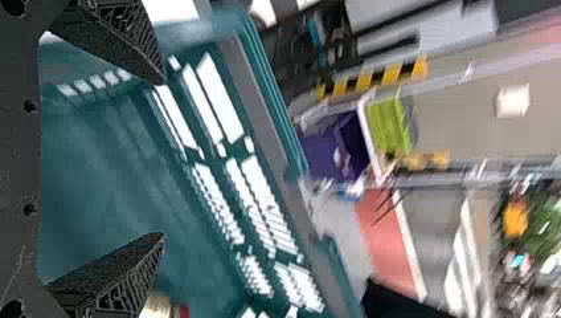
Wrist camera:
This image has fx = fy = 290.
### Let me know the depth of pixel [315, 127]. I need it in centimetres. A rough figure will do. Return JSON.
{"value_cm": 183}

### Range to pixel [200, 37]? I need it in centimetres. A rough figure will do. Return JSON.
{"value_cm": 23}

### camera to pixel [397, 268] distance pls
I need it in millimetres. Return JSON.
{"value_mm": 3613}

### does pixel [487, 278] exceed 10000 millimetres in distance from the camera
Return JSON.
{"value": false}

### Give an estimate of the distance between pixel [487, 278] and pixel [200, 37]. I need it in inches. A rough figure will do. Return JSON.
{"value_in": 239}

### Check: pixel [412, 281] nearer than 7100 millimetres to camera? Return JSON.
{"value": true}

